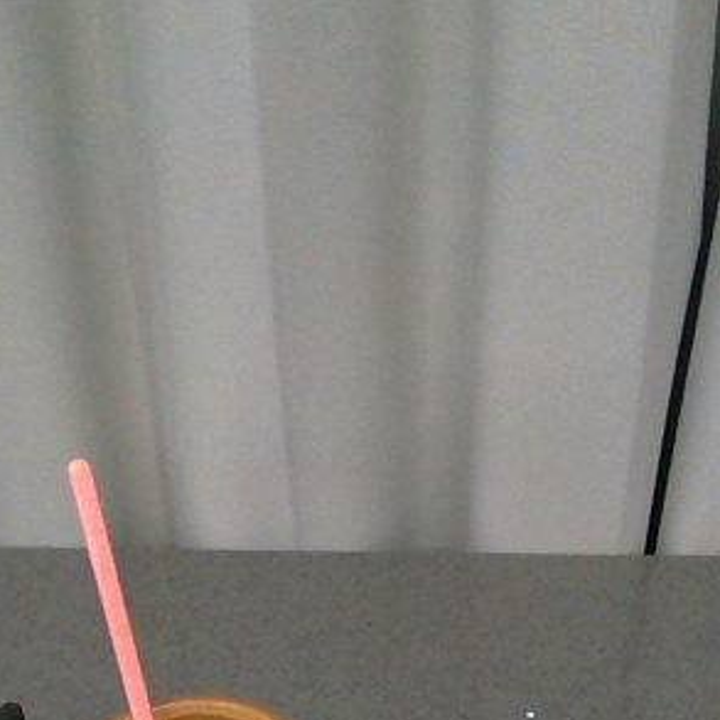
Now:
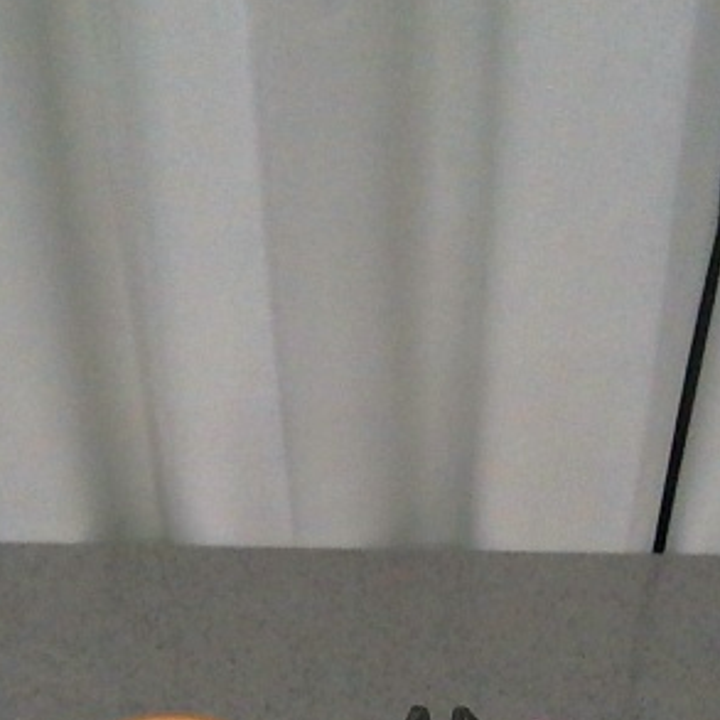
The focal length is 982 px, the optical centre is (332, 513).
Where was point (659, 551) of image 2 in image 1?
[650, 552]
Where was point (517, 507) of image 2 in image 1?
[511, 510]
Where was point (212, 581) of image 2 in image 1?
[217, 581]
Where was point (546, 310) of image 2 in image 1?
[537, 318]
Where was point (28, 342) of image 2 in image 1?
[40, 352]
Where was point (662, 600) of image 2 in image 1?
[652, 598]
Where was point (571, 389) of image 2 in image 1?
[562, 394]
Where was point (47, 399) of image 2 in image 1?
[58, 406]
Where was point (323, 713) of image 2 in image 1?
[324, 705]
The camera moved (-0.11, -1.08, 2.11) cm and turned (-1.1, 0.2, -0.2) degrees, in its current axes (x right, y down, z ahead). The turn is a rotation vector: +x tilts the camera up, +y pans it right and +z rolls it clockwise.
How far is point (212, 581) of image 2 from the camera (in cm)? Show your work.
In image 1: (217, 581)
Lens distortion: small
With the camera's turn undone = (217, 581) rotated by (1.1, -0.2, 0.2) degrees = (213, 562)
Disparity in y = 562 − 581 = -19 px
Pixels from centre = 562 − 513 = 49 px
Depth = (focal length × move down − pixels from centre × move ahead) / disparity = (982 × (-1.08) − 49 × 2.11) / (-19) = (-1060.56 − 103.39) / (-19) = -1163.95 / (-19) = 61.3 cm
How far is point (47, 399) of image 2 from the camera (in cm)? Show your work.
In image 1: (58, 406)
Lens distortion: small
With the camera's turn undone = (58, 406) rotated by (1.1, -0.2, 0.2) degrees = (54, 386)
Disparity in y = 386 − 399 = -13 px
Pixels from centre = 386 − 513 = -127 px
Depth = (focal length × move down − pixels from centre × move ahead) / disparity = (982 × (-1.08) − (-127) × 2.11) / (-13) = (-1060.56 − (-267.97)) / (-13) = -792.59 / (-13) = 61.0 cm
